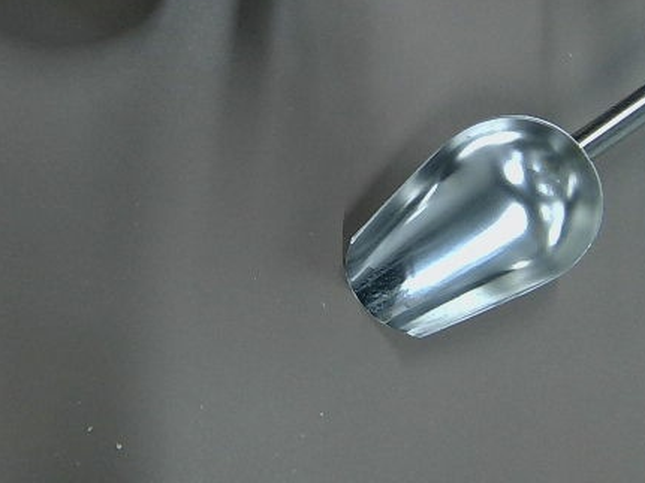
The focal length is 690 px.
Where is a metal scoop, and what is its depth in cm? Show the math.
Location: (497, 214)
Opposite edges: (507, 116), (575, 261)
Span in pixels = √((575 − 507)² + (261 − 116)²) = 160 px
True span ≈ 9.0 cm
Distance from the camera = focal length × true span ÷ span in pixels = 690 × 9.0 ÷ 160 = 38.8 cm
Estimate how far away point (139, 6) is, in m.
0.43
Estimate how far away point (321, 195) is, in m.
0.42
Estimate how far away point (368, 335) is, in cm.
41.2
